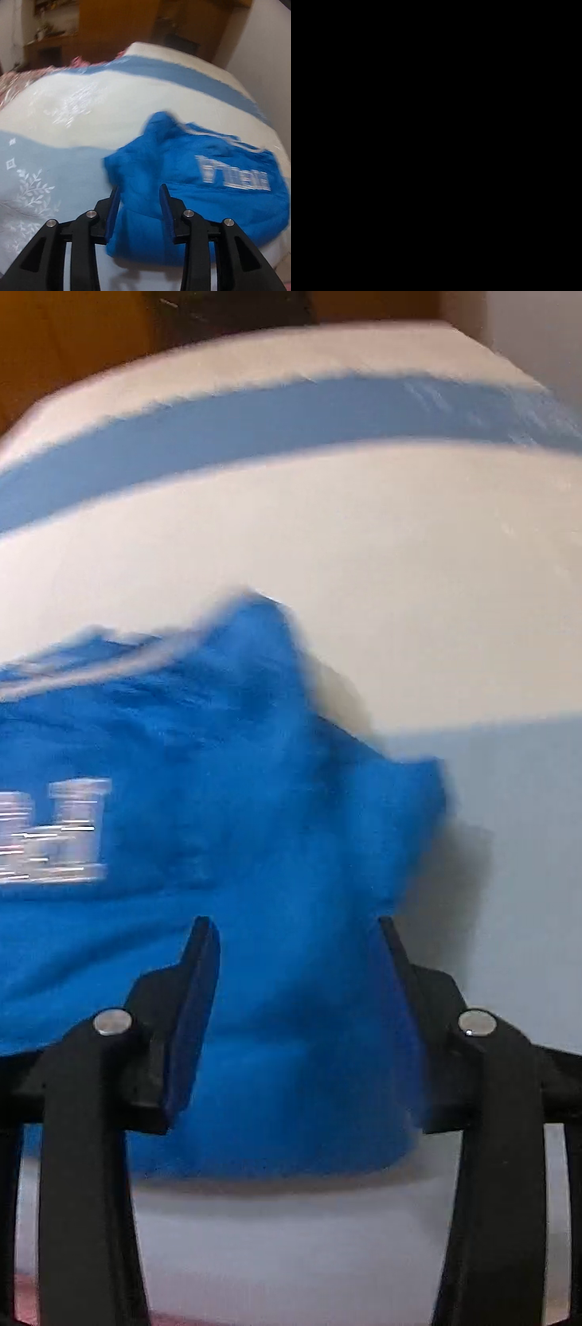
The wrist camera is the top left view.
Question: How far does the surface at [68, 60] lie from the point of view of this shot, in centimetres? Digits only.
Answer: 177.1

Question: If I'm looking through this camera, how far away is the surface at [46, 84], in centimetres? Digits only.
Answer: 38.6

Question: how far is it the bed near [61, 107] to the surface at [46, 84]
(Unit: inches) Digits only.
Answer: 8.1

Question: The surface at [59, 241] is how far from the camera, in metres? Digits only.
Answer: 0.053

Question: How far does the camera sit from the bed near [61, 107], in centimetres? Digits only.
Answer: 32.1

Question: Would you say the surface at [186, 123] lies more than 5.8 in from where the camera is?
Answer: Yep

